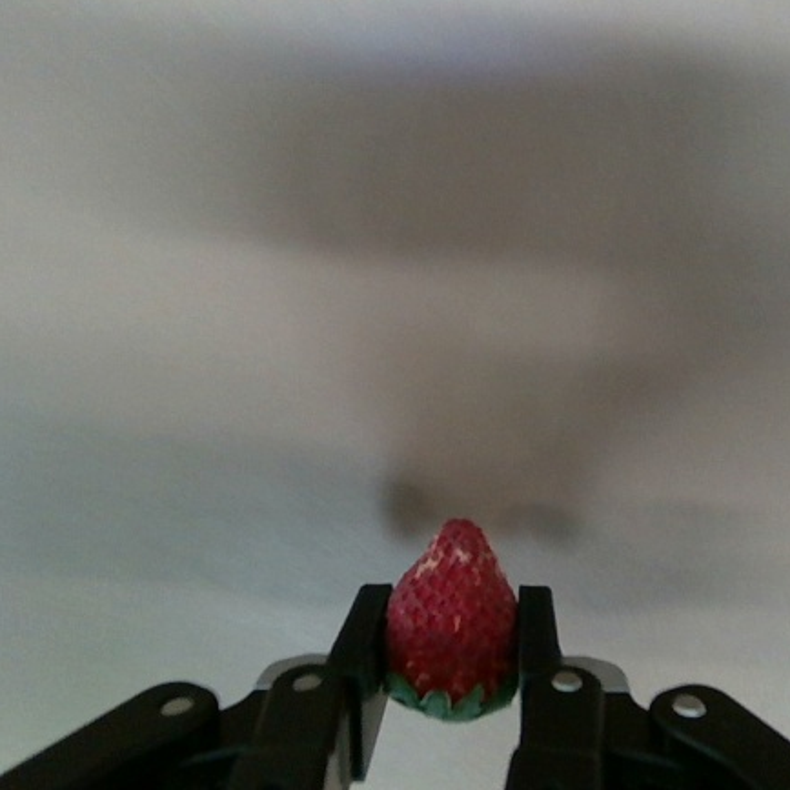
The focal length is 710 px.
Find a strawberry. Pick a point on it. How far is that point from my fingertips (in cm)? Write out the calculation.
Where the fingertips would meet: pixel (452, 627), depth ≈ 16.4 cm
Strawberry: pixel (452, 603), depth ≈ 13.2 cm
Ahead = object depth - fingertip depth = 13.2 - 16.4 = -3.2 cm
Right of the fingertips ≈ 0.2 cm
Down from the fingertips ≈ -1.7 cm
Distance = √(ahead² + right² + down²) = √((-3.2)² + 0.2² + (-1.7)²) = 3.6 cm
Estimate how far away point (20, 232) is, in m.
0.129
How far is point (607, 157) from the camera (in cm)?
12.0
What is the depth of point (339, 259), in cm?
13.0
